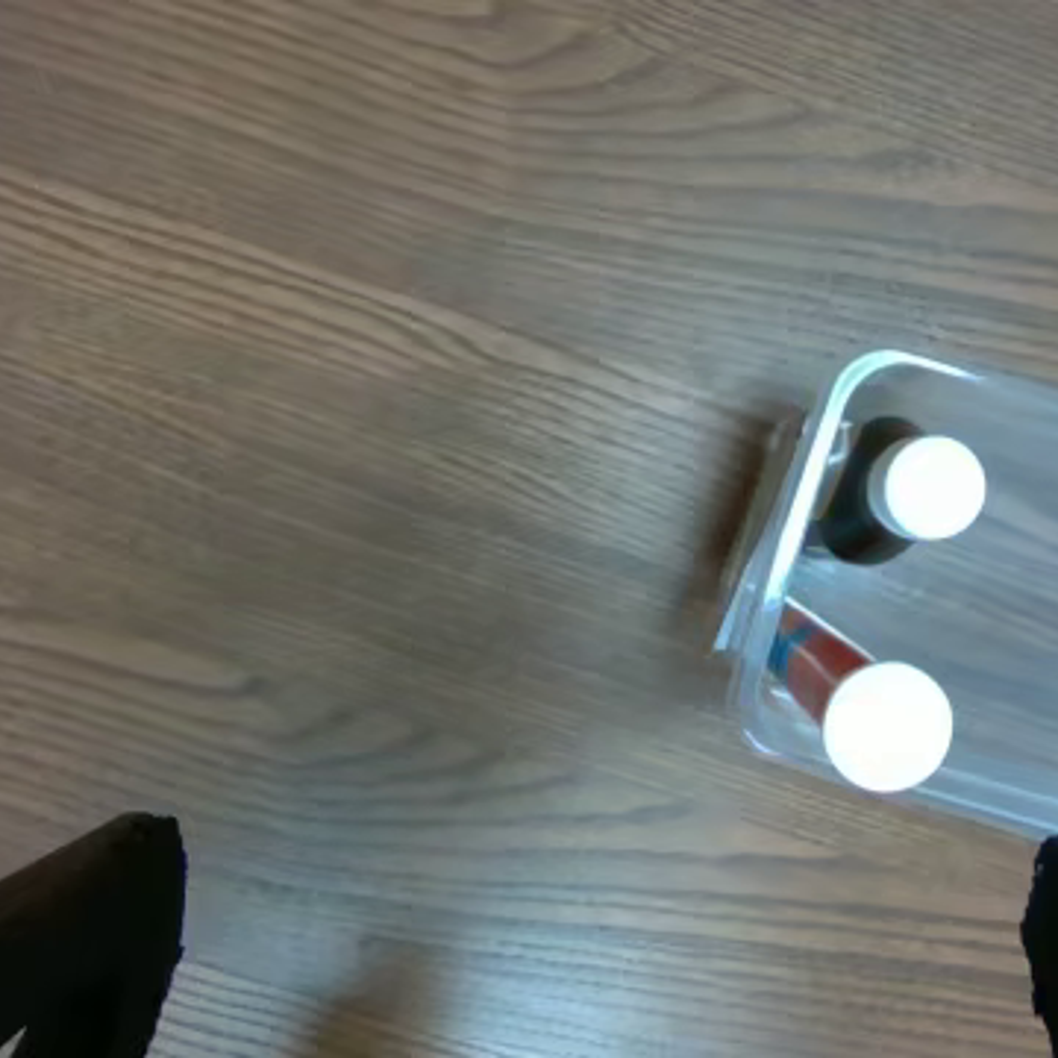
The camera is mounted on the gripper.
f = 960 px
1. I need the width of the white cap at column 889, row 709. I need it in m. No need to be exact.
roughly 0.03 metres
